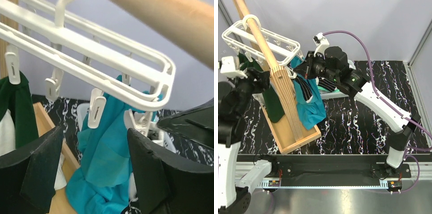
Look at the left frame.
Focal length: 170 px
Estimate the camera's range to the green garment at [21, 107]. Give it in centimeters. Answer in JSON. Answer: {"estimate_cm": 27.8}
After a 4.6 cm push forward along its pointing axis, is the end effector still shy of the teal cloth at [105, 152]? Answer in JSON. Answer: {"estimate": true}
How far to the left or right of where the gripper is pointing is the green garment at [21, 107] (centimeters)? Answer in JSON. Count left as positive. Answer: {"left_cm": 12.0}
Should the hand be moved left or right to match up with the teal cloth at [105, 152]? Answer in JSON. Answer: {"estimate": "right"}
